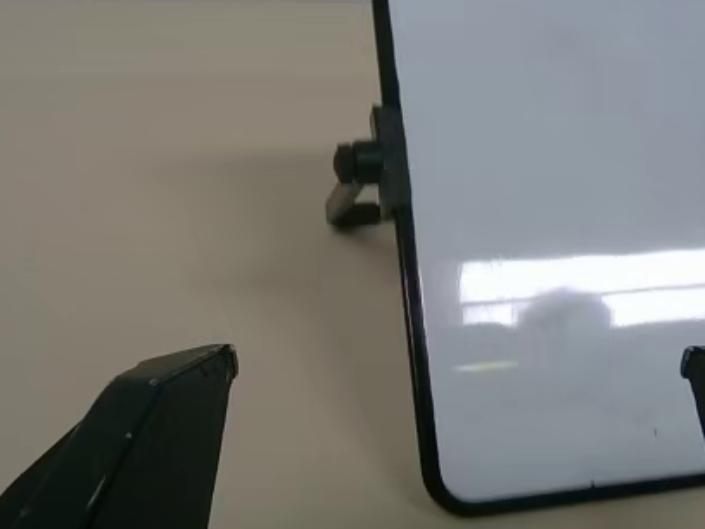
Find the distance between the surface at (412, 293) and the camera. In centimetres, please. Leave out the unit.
19.9
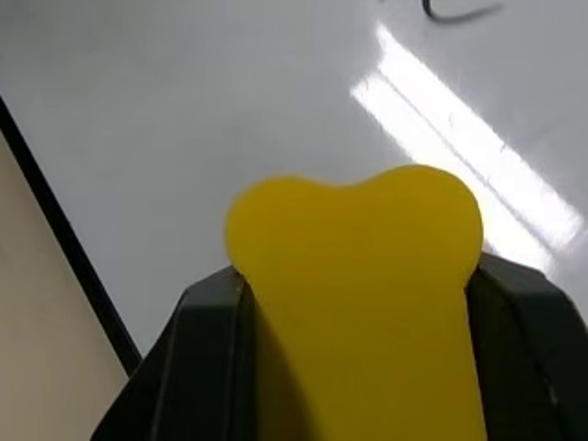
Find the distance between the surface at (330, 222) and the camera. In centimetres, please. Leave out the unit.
9.1
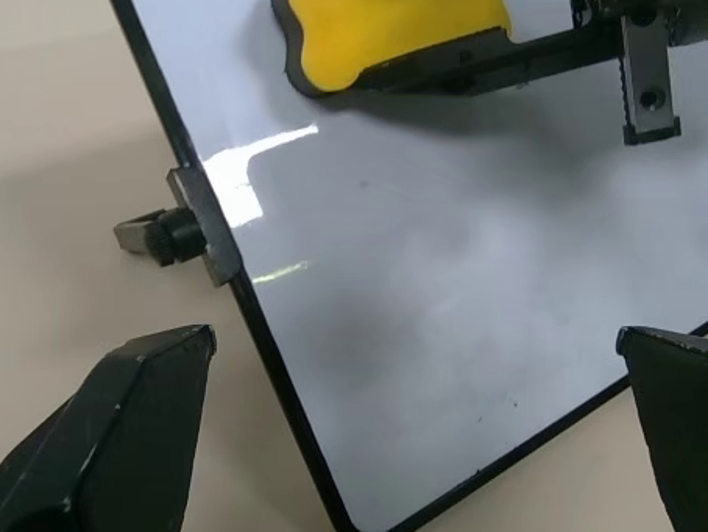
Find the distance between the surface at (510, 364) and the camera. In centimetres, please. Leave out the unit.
19.4
